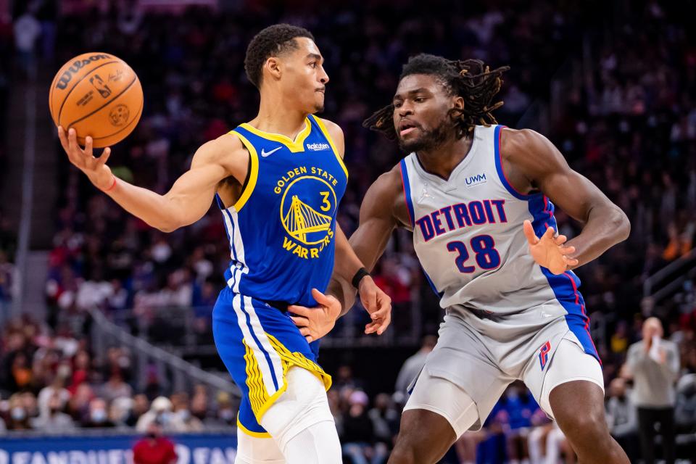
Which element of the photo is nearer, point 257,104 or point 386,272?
point 386,272

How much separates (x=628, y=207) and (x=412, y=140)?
1095cm

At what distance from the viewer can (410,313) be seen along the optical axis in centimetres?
1552

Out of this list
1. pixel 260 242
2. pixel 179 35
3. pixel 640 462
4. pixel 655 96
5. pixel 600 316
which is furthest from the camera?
pixel 179 35

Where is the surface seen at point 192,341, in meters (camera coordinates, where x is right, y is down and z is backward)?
(-2.37, 1.66, -15.70)

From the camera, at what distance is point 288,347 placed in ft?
16.3

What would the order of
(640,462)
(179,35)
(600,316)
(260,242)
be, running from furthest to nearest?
1. (179,35)
2. (600,316)
3. (640,462)
4. (260,242)

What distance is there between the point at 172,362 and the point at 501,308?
9473mm

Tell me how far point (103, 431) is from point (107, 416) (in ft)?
3.55

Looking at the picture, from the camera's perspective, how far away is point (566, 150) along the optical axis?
18.9 m

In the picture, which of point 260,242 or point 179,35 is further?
point 179,35

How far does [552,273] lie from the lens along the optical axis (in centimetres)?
565

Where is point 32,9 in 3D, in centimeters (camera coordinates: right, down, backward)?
(-714, -502, -2327)

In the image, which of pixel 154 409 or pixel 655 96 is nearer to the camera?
pixel 154 409

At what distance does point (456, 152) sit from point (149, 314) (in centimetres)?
1062

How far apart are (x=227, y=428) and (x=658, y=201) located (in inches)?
291

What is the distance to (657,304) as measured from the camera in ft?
49.2

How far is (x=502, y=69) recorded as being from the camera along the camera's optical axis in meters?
5.87

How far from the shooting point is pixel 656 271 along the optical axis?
14867 millimetres

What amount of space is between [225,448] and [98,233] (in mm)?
7662

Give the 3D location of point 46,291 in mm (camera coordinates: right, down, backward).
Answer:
(-5259, 1032, -17969)

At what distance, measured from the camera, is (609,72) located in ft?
64.7

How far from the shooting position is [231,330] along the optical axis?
502cm
